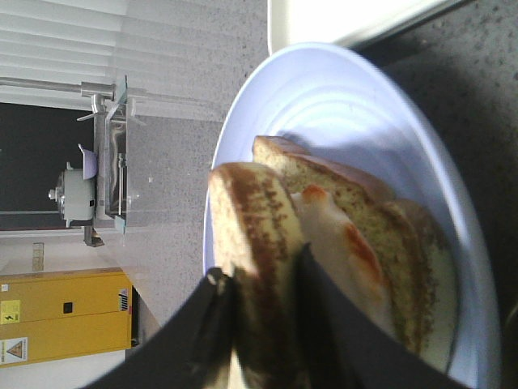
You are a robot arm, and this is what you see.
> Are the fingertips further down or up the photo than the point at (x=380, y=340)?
Up
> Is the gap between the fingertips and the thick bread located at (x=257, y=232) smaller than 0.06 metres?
Yes
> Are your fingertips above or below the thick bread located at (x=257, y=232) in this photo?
Below
